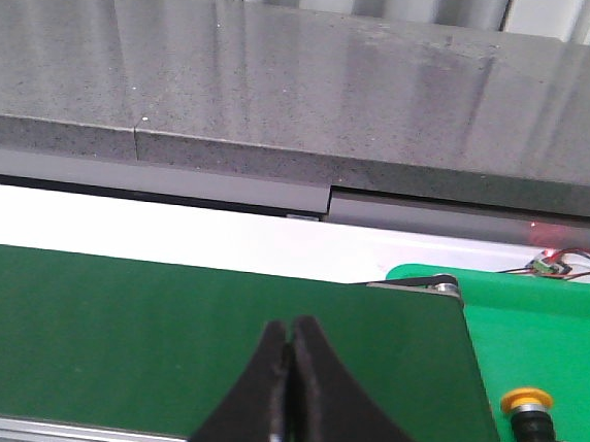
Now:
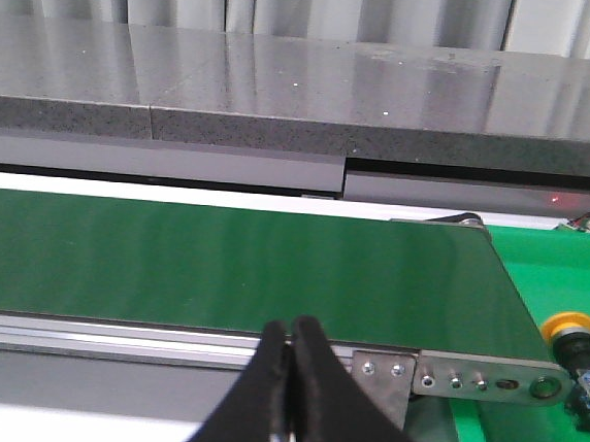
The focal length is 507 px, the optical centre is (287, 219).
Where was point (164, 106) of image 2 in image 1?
[149, 129]
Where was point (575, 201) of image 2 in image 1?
[552, 232]
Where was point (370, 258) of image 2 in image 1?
[346, 338]
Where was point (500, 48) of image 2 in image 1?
[500, 27]
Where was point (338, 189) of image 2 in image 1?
[323, 210]
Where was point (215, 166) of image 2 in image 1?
[200, 184]
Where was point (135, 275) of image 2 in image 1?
[120, 364]
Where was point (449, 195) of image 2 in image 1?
[431, 220]
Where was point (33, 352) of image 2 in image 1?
[25, 441]
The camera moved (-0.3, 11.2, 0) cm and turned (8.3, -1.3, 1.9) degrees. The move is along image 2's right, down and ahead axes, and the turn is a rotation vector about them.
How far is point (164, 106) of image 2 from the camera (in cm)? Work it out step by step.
In image 1: (149, 129)
Lens distortion: small
Corrected for the turn = (149, 129) rotated by (-8.3, 1.3, -1.9) degrees = (162, 208)
Parallax in y = 208 - 106 = 102 px
Pixels from centre = 208 - 219 = -11 px
Depth = (focal length * move down - pixels from centre * move ahead) / parallax = (507 * 11.2 - (-11) * 0) / 102 = (5678.4 - 0) / 102 = 5678.4 / 102 = 55.7 cm
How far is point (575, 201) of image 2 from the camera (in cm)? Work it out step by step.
In image 1: (552, 232)
Lens distortion: small
Corrected for the turn = (552, 232) rotated by (-8.3, 1.3, -1.9) degrees = (572, 298)
Parallax in y = 298 - 201 = 97 px
Pixels from centre = 298 - 219 = 79 px
Depth = (focal length * move down - pixels from centre * move ahead) / parallax = (507 * 11.2 - 79 * 0) / 97 = (5678.4 - 0) / 97 = 5678.4 / 97 = 58.5 cm
